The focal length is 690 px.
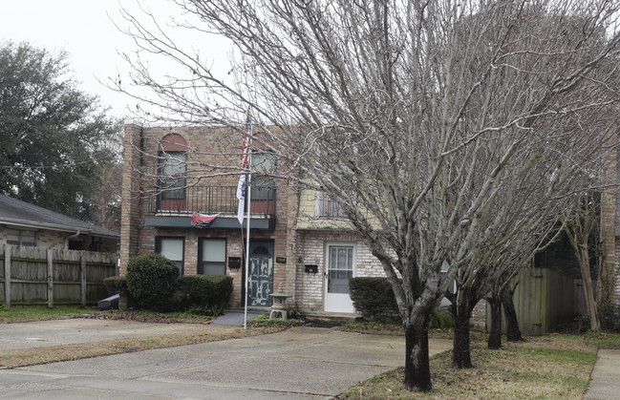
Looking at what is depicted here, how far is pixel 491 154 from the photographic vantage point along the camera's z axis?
333 inches

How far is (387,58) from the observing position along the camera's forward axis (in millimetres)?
7906

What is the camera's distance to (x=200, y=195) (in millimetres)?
20000

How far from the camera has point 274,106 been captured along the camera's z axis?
30.1 ft

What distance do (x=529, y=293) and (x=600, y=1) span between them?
31.9 ft

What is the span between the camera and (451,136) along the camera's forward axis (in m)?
7.66

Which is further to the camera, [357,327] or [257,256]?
[257,256]

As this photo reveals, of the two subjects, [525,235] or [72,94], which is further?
[72,94]

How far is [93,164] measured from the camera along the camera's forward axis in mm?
31344

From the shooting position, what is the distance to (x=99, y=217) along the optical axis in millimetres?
42000

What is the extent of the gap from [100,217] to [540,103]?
37231 millimetres

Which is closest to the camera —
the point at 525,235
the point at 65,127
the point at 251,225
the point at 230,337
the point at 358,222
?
the point at 358,222

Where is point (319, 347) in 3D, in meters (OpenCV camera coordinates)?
(0.18, 2.78, 13.01)

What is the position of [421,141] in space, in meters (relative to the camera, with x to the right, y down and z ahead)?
(1.43, -0.74, 8.79)

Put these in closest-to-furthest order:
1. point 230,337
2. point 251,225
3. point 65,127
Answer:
point 230,337
point 251,225
point 65,127

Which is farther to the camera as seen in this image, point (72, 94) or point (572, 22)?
point (72, 94)

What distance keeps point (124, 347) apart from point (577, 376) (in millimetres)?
7208

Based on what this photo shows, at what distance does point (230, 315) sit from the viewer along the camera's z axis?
18625 mm

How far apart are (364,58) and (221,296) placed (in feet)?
39.8

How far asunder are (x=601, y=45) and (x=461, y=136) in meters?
1.98

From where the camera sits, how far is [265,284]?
19.7m

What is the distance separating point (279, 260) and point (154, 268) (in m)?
3.43

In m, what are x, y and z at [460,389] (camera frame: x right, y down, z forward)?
(1.82, 2.29, 8.29)
